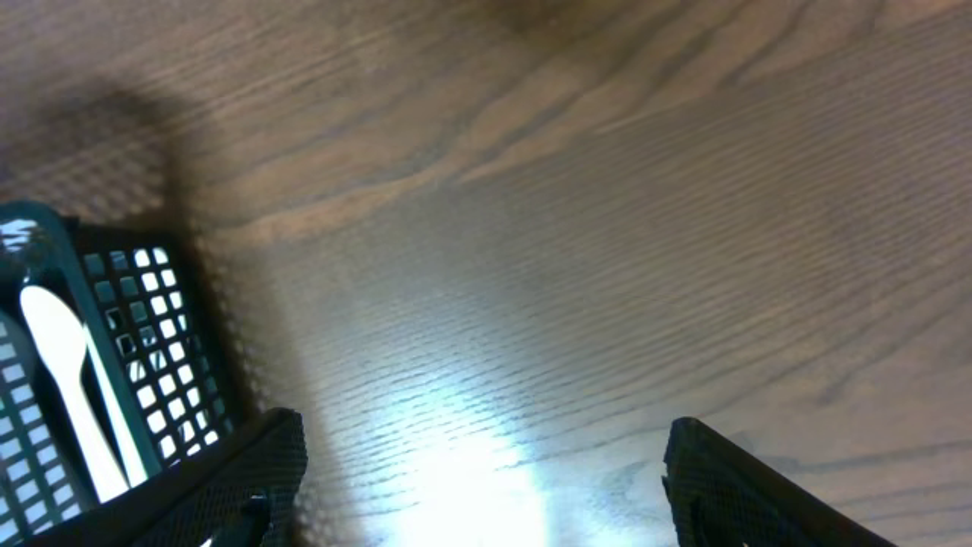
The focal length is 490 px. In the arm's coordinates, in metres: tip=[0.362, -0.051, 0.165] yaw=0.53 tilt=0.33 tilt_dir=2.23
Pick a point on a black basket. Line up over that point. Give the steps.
Black basket: pixel (116, 272)
Going straight down, the gripper lands at: (497, 302)
Error right in the picture ≈ -0.168 m
Error up in the picture ≈ 0.021 m
Picture right, in the arm's axes = (cos(yaw), sin(yaw)) = (cos(0.53), sin(0.53)) = (0.863, 0.506)
Picture up, in the arm's axes = (-sin(yaw), cos(yaw)) = (-0.506, 0.863)
Move = error right × picture right + error up × picture up = -0.168 × (0.863, 0.506) + 0.021 × (-0.506, 0.863) = (-0.156, -0.067) m
Target = tip + move = (0.362, -0.051) + (-0.156, -0.067) = (0.206, -0.118) m
Length of the move = √((-0.156)² + (-0.067)²) = 0.170 m
Lined up already (within 0.02 m)? 0.170 ≥ 0.02, so no
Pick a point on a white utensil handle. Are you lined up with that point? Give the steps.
White utensil handle: pixel (99, 458)
Going straight down, the gripper lands at: (497, 302)
Error right in the picture ≈ -0.229 m
Error up in the picture ≈ -0.093 m
Picture right, in the arm's axes = (cos(yaw), sin(yaw)) = (cos(0.53), sin(0.53)) = (0.863, 0.506)
Picture up, in the arm's axes = (-sin(yaw), cos(yaw)) = (-0.506, 0.863)
Move = error right × picture right + error up × picture up = -0.229 × (0.863, 0.506) + (-0.093) × (-0.506, 0.863) = (-0.151, -0.196) m
Target = tip + move = (0.362, -0.051) + (-0.151, -0.196) = (0.211, -0.247) m
Length of the move = √((-0.151)² + (-0.196)²) = 0.247 m
Lined up (within 0.02 m)? 0.247 ≥ 0.02, so no
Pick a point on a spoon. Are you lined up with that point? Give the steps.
Spoon: pixel (55, 327)
Going straight down, the gripper lands at: (497, 302)
Error right in the picture ≈ -0.245 m
Error up in the picture ≈ -0.016 m
Picture right, in the arm's axes = (cos(yaw), sin(yaw)) = (cos(0.53), sin(0.53)) = (0.863, 0.506)
Picture up, in the arm's axes = (-sin(yaw), cos(yaw)) = (-0.506, 0.863)
Move = error right × picture right + error up × picture up = -0.245 × (0.863, 0.506) + (-0.016) × (-0.506, 0.863) = (-0.203, -0.138) m
Target = tip + move = (0.362, -0.051) + (-0.203, -0.138) = (0.159, -0.189) m
Length of the move = √((-0.203)² + (-0.138)²) = 0.245 m
Lined up (within 0.02 m)? 0.245 ≥ 0.02, so no
